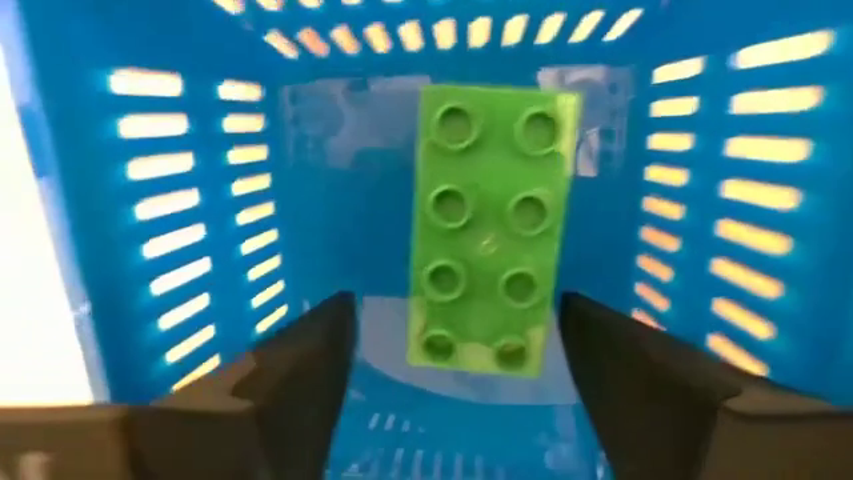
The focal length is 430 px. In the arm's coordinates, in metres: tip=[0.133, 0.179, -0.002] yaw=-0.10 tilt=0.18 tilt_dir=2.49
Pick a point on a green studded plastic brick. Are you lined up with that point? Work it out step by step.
Green studded plastic brick: pixel (489, 222)
Spot straight below the gripper: (466, 310)
Gap right in the picture ≈ 0.005 m
Gap up in the picture ≈ 0.025 m
Picture right, in the arm's axes = (cos(yaw), sin(yaw)) = (cos(-0.10), sin(-0.10)) = (0.995, -0.100)
Picture up, in the arm's axes = (-sin(yaw), cos(yaw)) = (0.100, 0.995)
Move = gap right * picture right + gap up * picture up = 0.005 * (0.995, -0.100) + 0.025 * (0.100, 0.995) = (0.007, 0.024) m
Goal = tip + move = (0.133, 0.179) + (0.007, 0.024) = (0.140, 0.203) m
Length of the move = sqrt(0.007^2 + 0.024^2) = 0.025 m
Lined up (within 0.02 m)? 0.025 >= 0.02, so no
